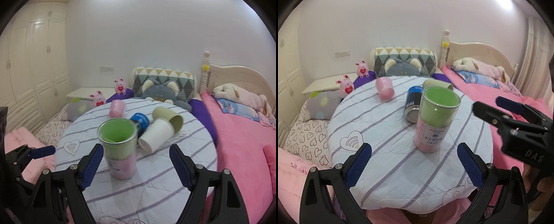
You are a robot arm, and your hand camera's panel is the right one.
The camera sees the blue can at pixel x=413, y=105 at a depth of 0.26 m.
Of the two, the spot at pixel x=350, y=122 and the pink cup at pixel x=384, y=90, the one nearest the camera is the spot at pixel x=350, y=122.
The distance from the camera to the round striped table at pixel x=385, y=120 comes out to 0.29 m.
The distance from the camera to the spot at pixel x=418, y=123 is 0.20 m.
